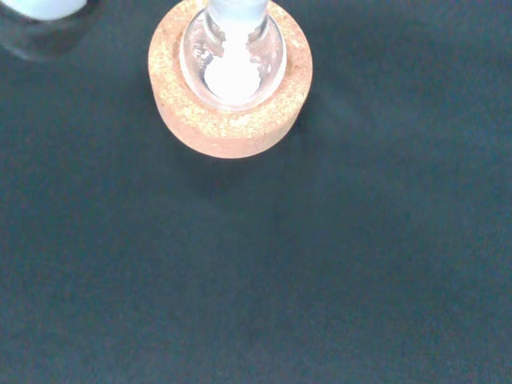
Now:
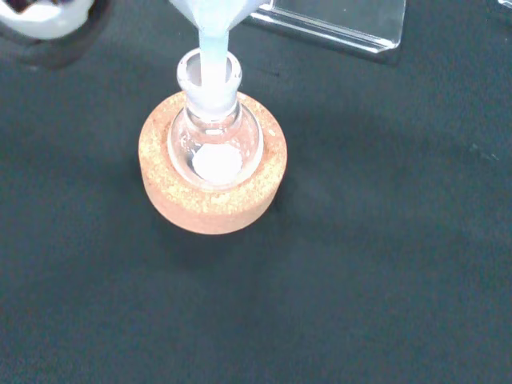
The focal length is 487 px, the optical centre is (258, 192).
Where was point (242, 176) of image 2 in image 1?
[263, 95]
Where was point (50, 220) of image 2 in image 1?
[59, 143]
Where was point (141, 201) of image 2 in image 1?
[153, 122]
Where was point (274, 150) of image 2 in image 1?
[298, 64]
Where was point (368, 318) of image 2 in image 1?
[394, 244]
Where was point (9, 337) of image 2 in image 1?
[26, 265]
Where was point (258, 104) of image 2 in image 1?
[280, 9]
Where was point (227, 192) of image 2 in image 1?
[247, 113]
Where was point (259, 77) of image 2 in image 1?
out of view
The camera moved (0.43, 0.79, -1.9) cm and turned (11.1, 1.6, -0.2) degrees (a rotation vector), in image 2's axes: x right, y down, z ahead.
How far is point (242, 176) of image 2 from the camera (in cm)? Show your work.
Same point in image 1: (263, 95)
Lens distortion: small
Corrected for the turn = (263, 95) rotated by (-11.1, -1.6, 0.2) degrees = (250, 191)
Disparity in y = 191 - 176 = 15 px
Pixels from centre = 191 - 192 = -1 px
Depth = (focal length × move down - pixels from centre × move ahead) / disparity = (487 × 0.79 - (-1) × (-1.9)) / 15 = (384.73 - 1.9) / 15 = 382.83 / 15 = 25.5 cm
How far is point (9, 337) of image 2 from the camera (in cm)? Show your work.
Same point in image 1: (26, 265)
Lens distortion: small
Corrected for the turn = (26, 265) rotated by (-11.1, -1.6, 0.2) degrees = (-4, 367)
Disparity in y = 367 - 337 = 30 px
Pixels from centre = 367 - 192 = 175 px
Depth = (focal length × move down - pixels from centre × move ahead) / disparity = (487 × 0.79 - 175 × (-1.9)) / 30 = (384.73 - (-332.5)) / 30 = 717.23 / 30 = 23.9 cm
